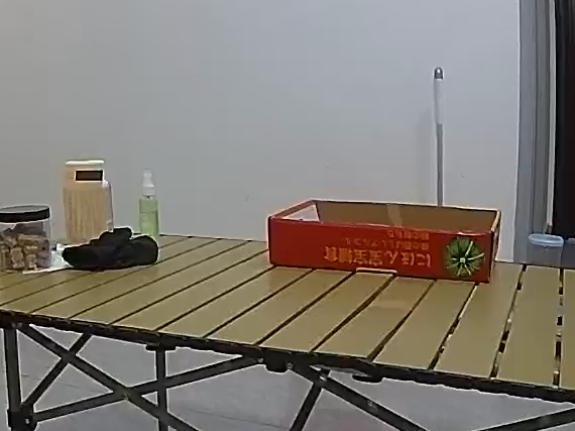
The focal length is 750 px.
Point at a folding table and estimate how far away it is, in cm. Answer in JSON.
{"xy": [389, 330], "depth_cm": 80.8}
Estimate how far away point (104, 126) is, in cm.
276.5
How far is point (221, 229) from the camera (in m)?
2.628
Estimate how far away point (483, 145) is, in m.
2.156
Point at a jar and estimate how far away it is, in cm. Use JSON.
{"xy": [23, 239], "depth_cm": 114.1}
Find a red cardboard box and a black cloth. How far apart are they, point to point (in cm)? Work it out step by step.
Red cardboard box: pixel (384, 239), depth: about 105.8 cm
Black cloth: pixel (112, 251), depth: about 114.1 cm
Gap across the image: about 40.0 cm
Depth gap = 114.1 - 105.8 = 8.3 cm
Total distance = sqrt(gap across the image^2 + depth gap^2) = sqrt(40.0^2 + 8.3^2) = 40.9 cm
